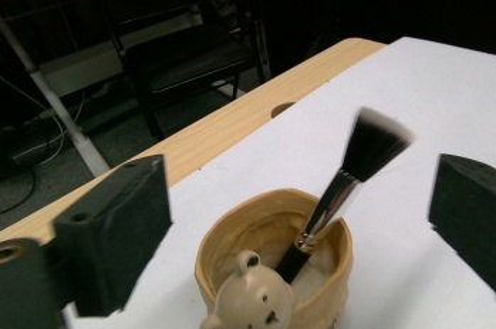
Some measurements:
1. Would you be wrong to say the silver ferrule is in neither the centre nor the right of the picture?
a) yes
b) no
a
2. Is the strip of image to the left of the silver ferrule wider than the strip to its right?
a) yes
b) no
a
